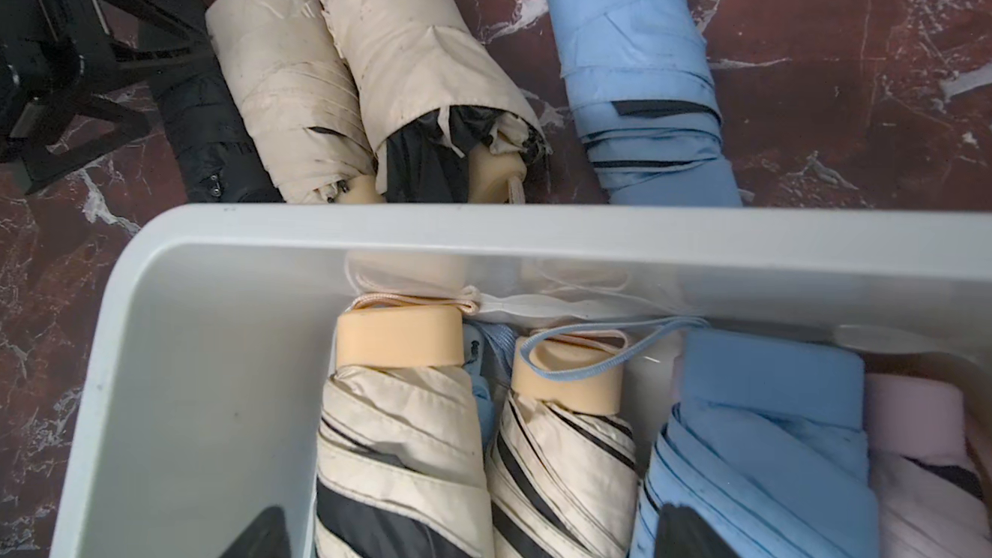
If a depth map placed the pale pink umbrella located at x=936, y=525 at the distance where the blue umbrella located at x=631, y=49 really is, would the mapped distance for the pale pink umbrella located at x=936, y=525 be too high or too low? Too high.
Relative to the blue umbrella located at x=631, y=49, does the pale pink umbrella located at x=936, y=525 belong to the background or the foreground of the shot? The foreground.
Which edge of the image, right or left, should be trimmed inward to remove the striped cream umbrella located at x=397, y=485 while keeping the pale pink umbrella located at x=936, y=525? Left.
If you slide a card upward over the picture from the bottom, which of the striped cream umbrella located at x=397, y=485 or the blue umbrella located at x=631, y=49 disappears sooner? The striped cream umbrella.
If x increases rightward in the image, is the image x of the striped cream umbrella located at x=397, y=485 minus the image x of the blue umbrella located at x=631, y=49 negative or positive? Negative.
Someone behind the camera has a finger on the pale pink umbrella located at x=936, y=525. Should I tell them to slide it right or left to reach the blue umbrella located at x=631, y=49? Left.
